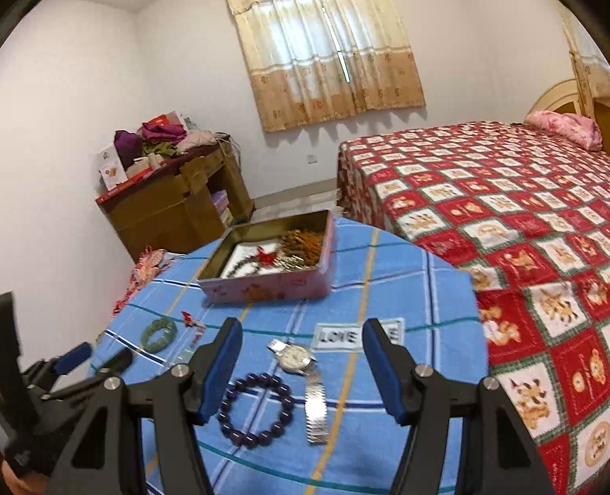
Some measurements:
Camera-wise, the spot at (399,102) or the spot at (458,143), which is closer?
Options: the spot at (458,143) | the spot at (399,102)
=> the spot at (458,143)
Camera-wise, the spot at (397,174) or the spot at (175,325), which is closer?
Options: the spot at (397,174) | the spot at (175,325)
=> the spot at (175,325)
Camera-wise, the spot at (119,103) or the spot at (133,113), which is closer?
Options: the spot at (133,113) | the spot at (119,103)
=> the spot at (119,103)
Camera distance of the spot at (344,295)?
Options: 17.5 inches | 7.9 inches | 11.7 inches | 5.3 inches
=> 11.7 inches
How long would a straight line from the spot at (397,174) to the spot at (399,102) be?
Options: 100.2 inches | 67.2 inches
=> 67.2 inches
